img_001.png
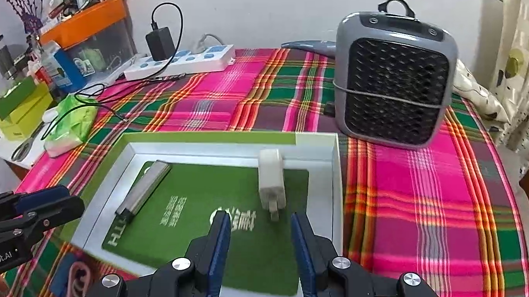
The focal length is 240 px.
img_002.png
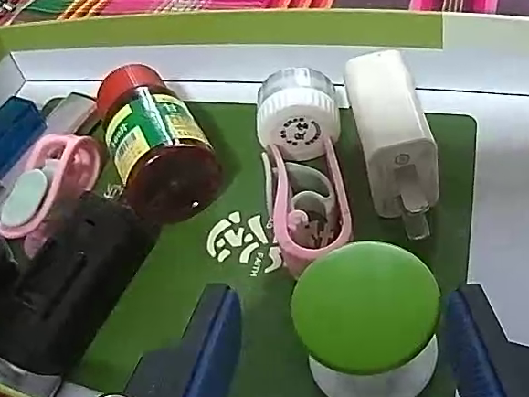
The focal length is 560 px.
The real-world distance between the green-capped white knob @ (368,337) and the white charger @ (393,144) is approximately five centimetres.
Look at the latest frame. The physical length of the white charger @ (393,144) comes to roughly six centimetres.
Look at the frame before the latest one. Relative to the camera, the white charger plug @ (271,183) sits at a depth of eighteen centimetres.
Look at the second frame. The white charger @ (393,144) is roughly two centimetres across.
